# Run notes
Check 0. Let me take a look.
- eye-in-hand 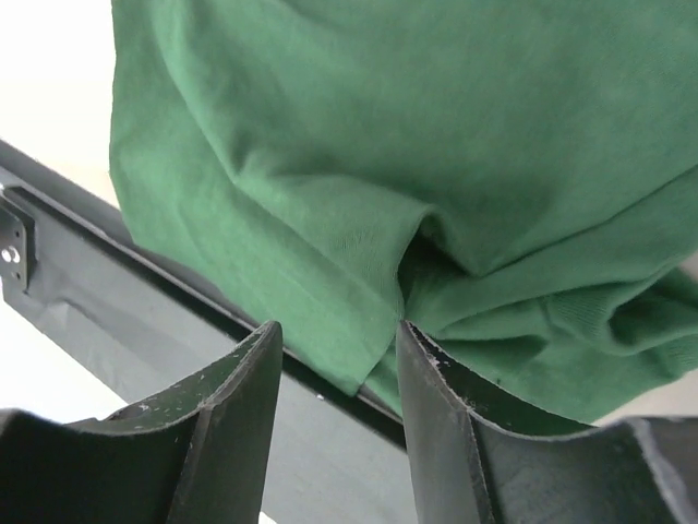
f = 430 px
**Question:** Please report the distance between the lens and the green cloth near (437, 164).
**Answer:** From the viewpoint of this photo, the green cloth near (437, 164) is 184 millimeters away.

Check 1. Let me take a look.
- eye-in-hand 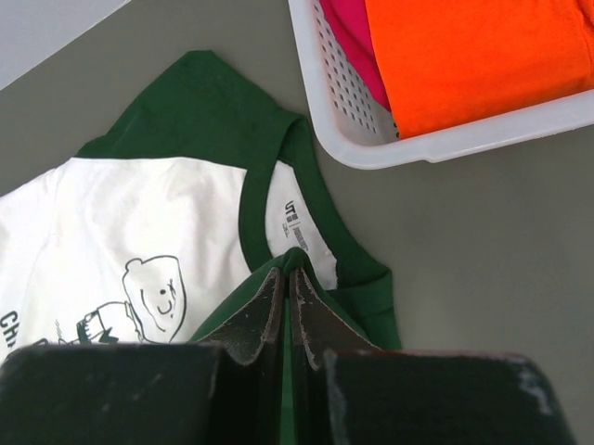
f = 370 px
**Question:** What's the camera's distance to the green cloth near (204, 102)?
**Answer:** The picture puts the green cloth near (204, 102) at a depth of 374 millimeters.

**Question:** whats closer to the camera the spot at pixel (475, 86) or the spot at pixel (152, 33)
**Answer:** Of the spot at pixel (475, 86) and the spot at pixel (152, 33), the one in front from the camera's view is the spot at pixel (475, 86).

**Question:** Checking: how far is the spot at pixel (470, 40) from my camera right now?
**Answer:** The distance from the camera to the spot at pixel (470, 40) is 219 millimeters.

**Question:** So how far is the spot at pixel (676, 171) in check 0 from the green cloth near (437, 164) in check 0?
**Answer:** The spot at pixel (676, 171) in check 0 and the green cloth near (437, 164) in check 0 are 85 millimeters apart.

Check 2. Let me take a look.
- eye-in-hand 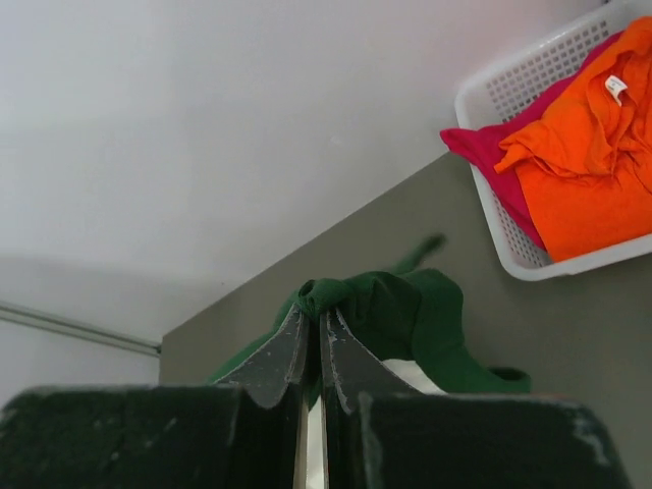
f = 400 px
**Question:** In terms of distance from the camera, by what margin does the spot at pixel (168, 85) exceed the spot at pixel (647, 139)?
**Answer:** Relative to the camera, the spot at pixel (168, 85) is deeper than the spot at pixel (647, 139) by 119 millimeters.

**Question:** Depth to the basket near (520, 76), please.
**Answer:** From where the picture was taken, the basket near (520, 76) is about 589 millimeters away.

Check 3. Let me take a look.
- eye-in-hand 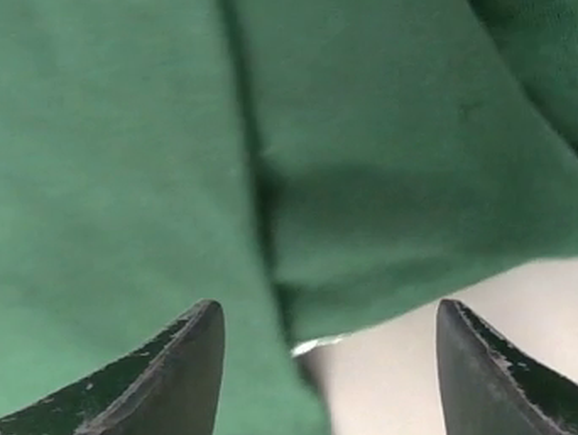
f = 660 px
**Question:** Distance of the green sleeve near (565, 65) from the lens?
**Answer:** In camera coordinates, the green sleeve near (565, 65) has a depth of 133 millimeters.

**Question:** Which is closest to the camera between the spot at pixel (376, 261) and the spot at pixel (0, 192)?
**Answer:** Checking the spot at pixel (376, 261) against the spot at pixel (0, 192), the one with less depth is the spot at pixel (376, 261).

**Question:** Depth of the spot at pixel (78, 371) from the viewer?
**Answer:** Along the camera's viewing axis, the spot at pixel (78, 371) is 211 millimeters out.

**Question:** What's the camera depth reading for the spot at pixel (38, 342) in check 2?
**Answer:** The spot at pixel (38, 342) in check 2 has a depth from the camera of 884 millimeters.

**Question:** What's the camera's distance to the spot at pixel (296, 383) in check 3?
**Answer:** The camera is separated from the spot at pixel (296, 383) in check 3 by 202 millimeters.

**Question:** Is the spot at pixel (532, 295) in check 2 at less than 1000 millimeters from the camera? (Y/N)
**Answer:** Y

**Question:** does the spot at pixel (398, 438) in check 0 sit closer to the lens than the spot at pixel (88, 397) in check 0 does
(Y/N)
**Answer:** Y

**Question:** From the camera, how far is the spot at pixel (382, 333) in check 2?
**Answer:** The spot at pixel (382, 333) in check 2 is at a depth of 166 millimeters.

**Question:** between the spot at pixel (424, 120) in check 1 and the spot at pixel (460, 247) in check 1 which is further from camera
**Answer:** Between the spot at pixel (424, 120) in check 1 and the spot at pixel (460, 247) in check 1, the greater distance from the camera belongs to the spot at pixel (460, 247) in check 1.

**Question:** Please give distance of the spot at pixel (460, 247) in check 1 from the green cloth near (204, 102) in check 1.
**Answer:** Between the spot at pixel (460, 247) in check 1 and the green cloth near (204, 102) in check 1, the distance is 282 millimeters.

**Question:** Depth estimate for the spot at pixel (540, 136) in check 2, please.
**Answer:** The scene depth at the spot at pixel (540, 136) in check 2 is 486 millimeters.

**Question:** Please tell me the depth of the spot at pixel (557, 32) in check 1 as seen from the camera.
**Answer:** The distance from the camera to the spot at pixel (557, 32) in check 1 comes out to 206 millimeters.

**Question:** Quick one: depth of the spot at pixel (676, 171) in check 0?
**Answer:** The range from the camera to the spot at pixel (676, 171) in check 0 is 146 millimeters.

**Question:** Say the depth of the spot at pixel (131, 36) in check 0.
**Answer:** Measured from the camera, the spot at pixel (131, 36) in check 0 is 230 millimeters away.

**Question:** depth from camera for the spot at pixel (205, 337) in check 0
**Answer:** The camera is separated from the spot at pixel (205, 337) in check 0 by 287 millimeters.

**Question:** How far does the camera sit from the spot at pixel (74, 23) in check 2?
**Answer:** From where the picture was taken, the spot at pixel (74, 23) in check 2 is about 462 millimeters away.

